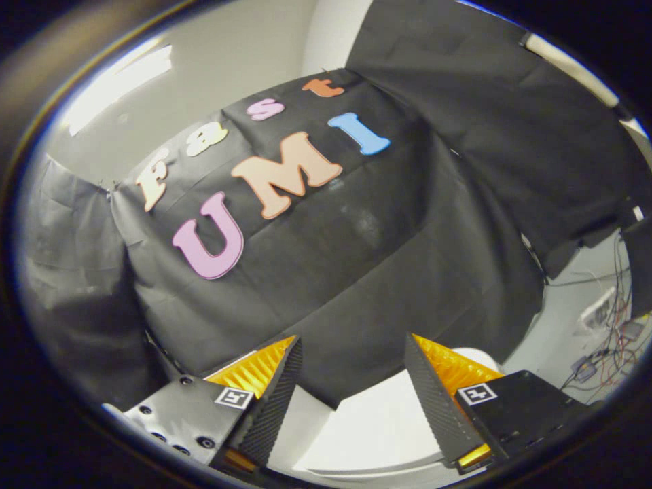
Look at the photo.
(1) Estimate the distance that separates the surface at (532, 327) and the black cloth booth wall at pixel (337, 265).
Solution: approx. 35.6 inches
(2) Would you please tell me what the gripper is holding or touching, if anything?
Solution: The gripper isn't holding anything; its two fingers are apart with nothing gripped between them.
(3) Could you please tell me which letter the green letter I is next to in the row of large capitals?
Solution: The letter I is actually blue rather than green, and it is next to the M.
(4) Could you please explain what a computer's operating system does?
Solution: An operating system manages the computer's hardware and lets other programs run on it.
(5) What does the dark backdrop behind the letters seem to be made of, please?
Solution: Black fabric or cloth
